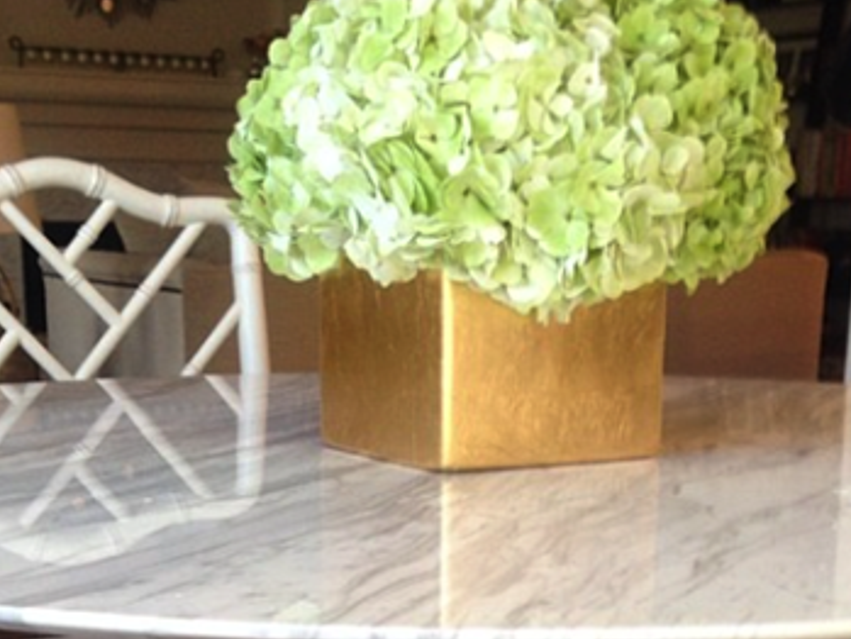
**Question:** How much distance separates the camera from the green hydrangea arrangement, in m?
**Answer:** 1.76 m

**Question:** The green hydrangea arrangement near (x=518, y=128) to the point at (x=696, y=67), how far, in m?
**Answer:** 0.18 m

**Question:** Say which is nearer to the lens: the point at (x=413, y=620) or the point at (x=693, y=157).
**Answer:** The point at (x=413, y=620)

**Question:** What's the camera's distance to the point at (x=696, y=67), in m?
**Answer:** 1.86 m

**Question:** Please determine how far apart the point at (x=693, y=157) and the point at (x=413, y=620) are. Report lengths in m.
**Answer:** 0.48 m

